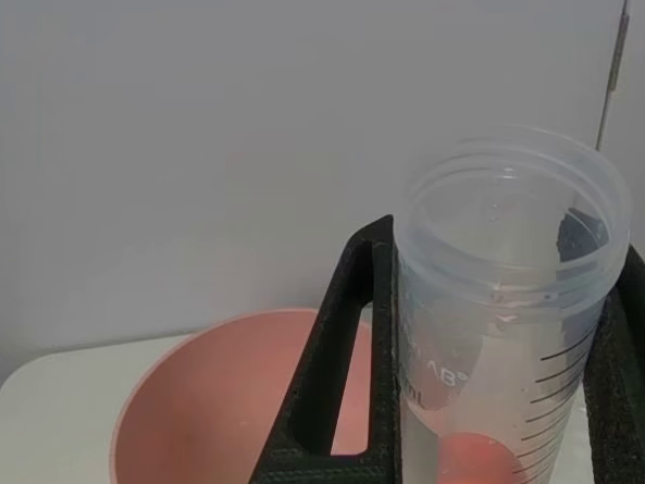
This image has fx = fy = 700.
Is the tube at pixel (490, 397) set back farther from the camera than pixel (563, 106)? Answer yes or no. Answer: no
Is pixel (3, 344) set back farther from the camera than pixel (488, 311)? Answer yes or no. Answer: yes
Is pixel (166, 197) set back farther from the camera than pixel (30, 36)? Answer yes or no. Answer: yes
Find the distance between pixel (30, 273) and the camera. In cm, please. Answer: Around 44.2 cm.
How distant is the tube at pixel (490, 397) from pixel (166, 197), in cm? Answer: 33.5 cm or so.
